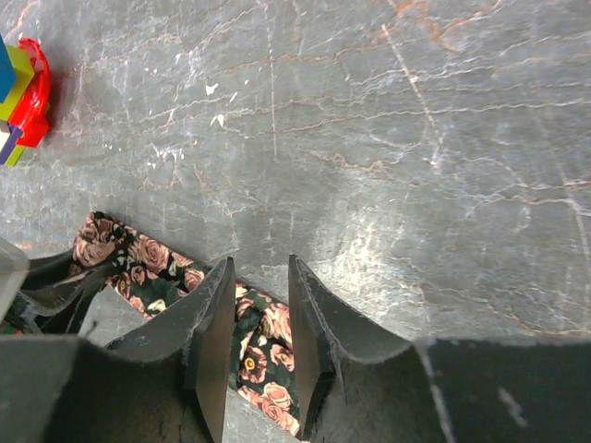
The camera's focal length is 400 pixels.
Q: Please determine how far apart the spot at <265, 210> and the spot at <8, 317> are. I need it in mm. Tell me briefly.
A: 146 millimetres or so.
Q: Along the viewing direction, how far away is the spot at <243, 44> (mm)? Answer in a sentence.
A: Its depth is about 262 millimetres.
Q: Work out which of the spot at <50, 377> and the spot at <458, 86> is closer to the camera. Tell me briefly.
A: Looks like the spot at <50, 377>.
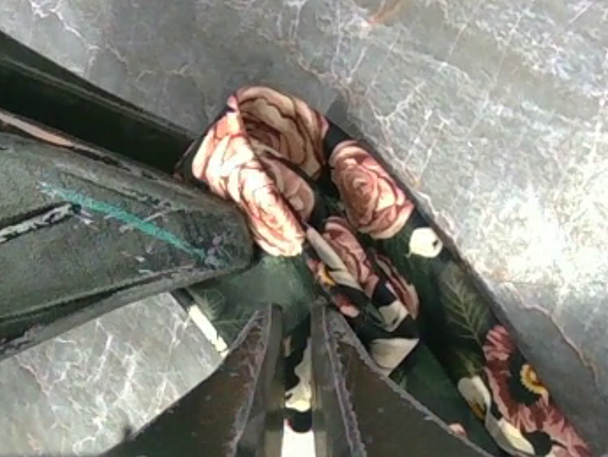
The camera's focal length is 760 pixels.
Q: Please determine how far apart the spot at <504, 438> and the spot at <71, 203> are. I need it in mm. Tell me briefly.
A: 90 millimetres or so.
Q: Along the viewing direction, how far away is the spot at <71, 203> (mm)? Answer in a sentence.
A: Its depth is about 143 millimetres.
